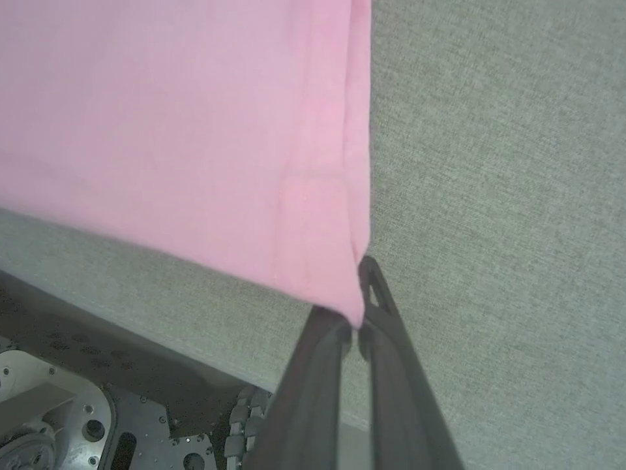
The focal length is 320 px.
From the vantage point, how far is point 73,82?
14.9 cm

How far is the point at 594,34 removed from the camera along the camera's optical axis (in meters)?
0.132

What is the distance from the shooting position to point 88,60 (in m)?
0.148

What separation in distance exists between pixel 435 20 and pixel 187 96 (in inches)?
4.61

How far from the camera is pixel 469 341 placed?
0.139 metres

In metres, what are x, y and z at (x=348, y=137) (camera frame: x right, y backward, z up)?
(0.015, -0.132, 0.041)

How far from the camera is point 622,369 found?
0.446 ft

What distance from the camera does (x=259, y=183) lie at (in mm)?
139

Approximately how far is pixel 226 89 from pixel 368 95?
61mm

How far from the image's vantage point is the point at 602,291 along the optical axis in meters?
0.138

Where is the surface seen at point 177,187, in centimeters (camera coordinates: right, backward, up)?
(-5.8, -14.3, 2.1)

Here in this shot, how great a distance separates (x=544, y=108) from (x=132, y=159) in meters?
0.187

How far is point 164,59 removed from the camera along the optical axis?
0.144m

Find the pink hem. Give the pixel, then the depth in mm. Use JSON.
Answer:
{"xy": [355, 164], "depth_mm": 131}

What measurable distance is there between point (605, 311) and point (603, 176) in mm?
64
